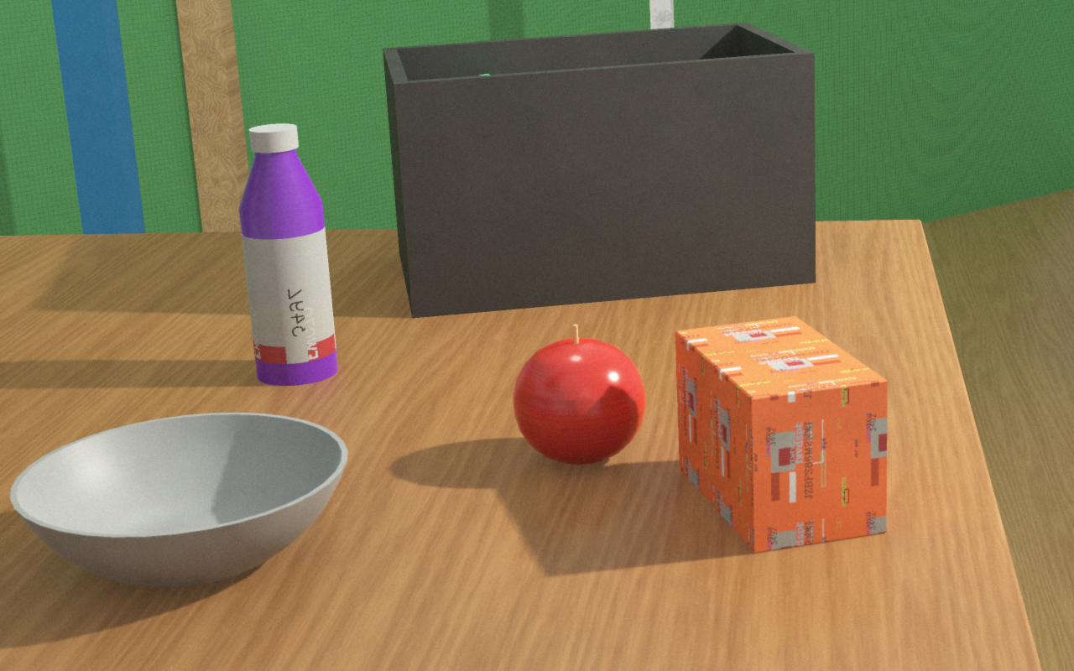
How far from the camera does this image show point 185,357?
45.95 inches

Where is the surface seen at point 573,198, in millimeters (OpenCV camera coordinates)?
(26, -98, 1219)

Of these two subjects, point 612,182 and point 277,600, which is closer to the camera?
point 277,600

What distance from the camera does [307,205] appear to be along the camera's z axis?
3.514 ft

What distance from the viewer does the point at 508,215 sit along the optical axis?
3.990ft

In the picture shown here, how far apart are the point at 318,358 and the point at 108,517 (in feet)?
0.83

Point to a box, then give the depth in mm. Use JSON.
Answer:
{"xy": [782, 433], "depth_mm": 798}

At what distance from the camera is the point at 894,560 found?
0.80 meters

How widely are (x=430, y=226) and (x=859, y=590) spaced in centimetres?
53.1

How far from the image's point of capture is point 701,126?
1.22 m

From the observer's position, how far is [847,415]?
0.80 metres

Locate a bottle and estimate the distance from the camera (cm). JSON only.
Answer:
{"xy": [286, 263], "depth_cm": 107.2}

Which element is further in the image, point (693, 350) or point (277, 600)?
point (693, 350)

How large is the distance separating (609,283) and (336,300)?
0.689 feet

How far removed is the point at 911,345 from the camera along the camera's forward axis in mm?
1105

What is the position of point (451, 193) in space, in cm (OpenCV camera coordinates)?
(-6.1, -10.1, 120.6)

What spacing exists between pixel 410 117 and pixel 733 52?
0.34m

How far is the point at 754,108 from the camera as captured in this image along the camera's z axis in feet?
3.99

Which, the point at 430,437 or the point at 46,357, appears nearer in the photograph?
the point at 430,437
